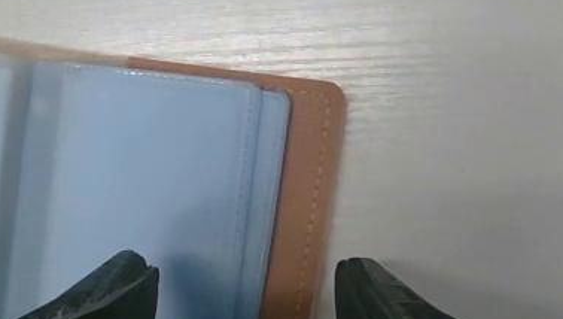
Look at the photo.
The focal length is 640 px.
* **the card holder near (45, 242) z-depth:** 17.5 cm
* **real distance the card holder near (45, 242) to pixel (468, 20):** 12.7 cm
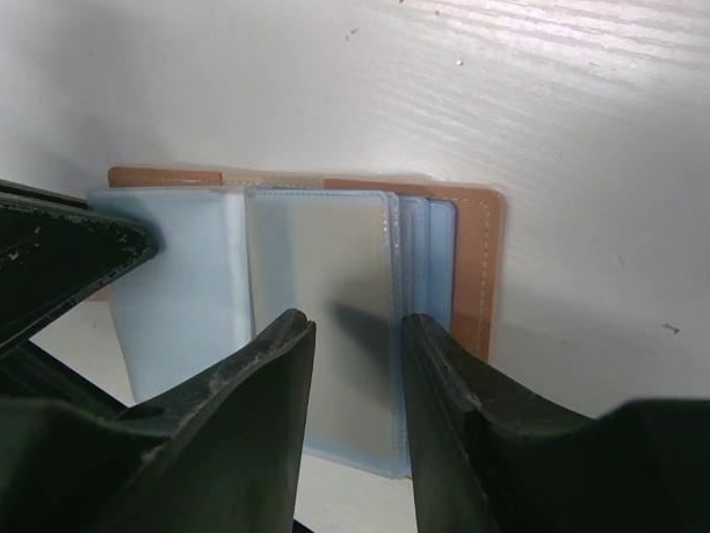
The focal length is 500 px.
* **the holder near (477, 264) z-depth:** 15.4 cm
* **real distance the holder near (477, 264) to the greyish card near (323, 269):** 5.1 cm
